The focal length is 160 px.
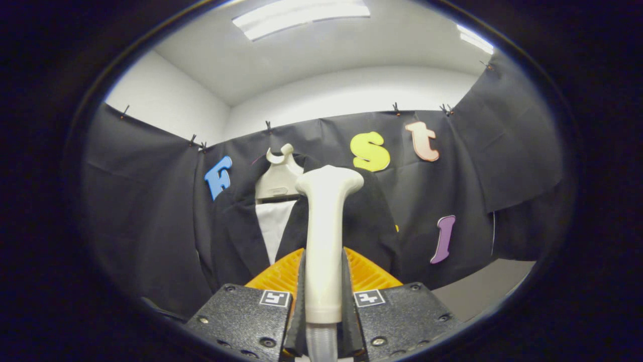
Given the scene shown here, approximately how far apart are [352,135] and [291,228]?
0.741m

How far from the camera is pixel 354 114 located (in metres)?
0.902

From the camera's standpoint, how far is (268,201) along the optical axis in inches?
12.08

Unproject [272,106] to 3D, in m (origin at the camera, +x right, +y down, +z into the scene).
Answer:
(-0.507, -0.834, 1.308)

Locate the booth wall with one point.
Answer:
[477, 191]

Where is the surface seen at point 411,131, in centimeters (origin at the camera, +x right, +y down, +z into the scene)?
(47.7, -33.1, 76.9)

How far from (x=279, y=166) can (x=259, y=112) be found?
136.0cm

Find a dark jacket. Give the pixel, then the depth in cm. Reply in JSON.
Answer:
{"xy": [236, 236], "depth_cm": 25.8}

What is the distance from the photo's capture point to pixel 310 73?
1330 mm

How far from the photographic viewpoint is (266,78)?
4.358 ft

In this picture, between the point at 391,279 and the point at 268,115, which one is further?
the point at 268,115

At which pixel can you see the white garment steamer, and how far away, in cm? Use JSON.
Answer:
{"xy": [325, 236], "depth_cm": 12.2}

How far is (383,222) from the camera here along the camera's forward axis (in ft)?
0.846

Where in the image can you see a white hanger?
[279,176]

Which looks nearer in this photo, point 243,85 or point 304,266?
point 304,266

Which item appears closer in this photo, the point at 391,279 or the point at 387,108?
the point at 391,279

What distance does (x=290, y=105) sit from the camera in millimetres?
1234

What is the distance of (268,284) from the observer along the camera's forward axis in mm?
76

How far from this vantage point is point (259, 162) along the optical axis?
35.1 centimetres

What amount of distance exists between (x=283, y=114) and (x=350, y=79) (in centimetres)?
72.4

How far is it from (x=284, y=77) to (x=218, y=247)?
73.17 inches
